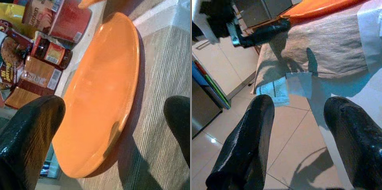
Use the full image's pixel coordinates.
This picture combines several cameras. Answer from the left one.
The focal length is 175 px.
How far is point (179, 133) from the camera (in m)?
0.090
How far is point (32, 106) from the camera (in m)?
0.077
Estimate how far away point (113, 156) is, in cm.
15.9
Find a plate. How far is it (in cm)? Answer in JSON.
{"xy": [98, 100], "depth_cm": 22.3}
